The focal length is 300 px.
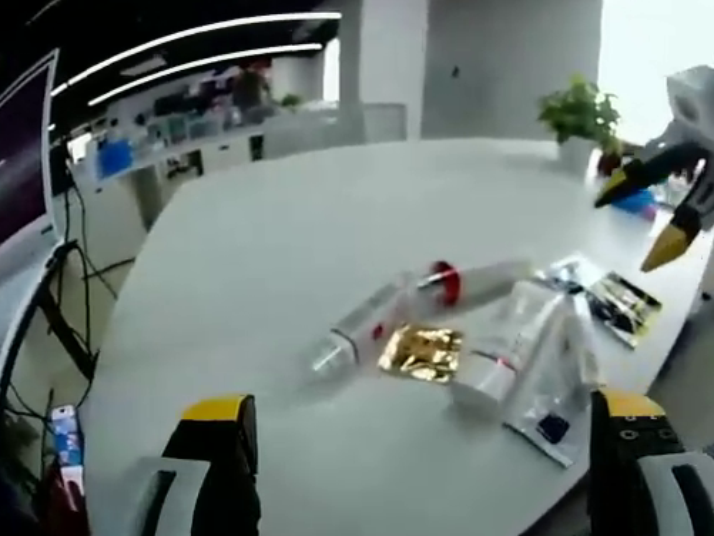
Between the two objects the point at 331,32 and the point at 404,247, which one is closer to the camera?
the point at 404,247

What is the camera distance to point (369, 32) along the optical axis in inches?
81.62

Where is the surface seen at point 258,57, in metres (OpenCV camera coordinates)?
(-1.824, -3.434, 3.969)

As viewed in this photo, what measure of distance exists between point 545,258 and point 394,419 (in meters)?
0.31

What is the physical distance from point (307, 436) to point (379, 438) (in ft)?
0.17

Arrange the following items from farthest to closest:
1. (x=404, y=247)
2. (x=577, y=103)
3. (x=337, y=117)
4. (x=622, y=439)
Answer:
(x=337, y=117), (x=577, y=103), (x=404, y=247), (x=622, y=439)

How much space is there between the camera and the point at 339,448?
18.4cm

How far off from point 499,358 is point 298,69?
214.61 inches

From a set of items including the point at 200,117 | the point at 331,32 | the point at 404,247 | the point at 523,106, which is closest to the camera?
the point at 404,247

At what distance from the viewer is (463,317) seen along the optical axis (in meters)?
0.28

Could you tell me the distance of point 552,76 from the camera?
5.784ft

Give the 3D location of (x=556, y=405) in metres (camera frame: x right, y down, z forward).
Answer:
(0.151, 0.110, 0.180)

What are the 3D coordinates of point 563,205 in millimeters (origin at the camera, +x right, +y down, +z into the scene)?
(436, -137, 527)

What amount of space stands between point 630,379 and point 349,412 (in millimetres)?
253

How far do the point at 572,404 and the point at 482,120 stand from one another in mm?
3079

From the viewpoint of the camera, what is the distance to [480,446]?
17.0 centimetres

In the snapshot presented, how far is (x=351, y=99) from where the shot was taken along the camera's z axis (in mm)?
2555

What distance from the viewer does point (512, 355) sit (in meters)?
0.20

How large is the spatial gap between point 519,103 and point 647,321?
2.72 metres

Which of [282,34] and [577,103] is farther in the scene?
[282,34]

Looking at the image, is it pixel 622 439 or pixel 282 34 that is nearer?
pixel 622 439

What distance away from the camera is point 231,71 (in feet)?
12.57

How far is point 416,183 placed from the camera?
25.98 inches
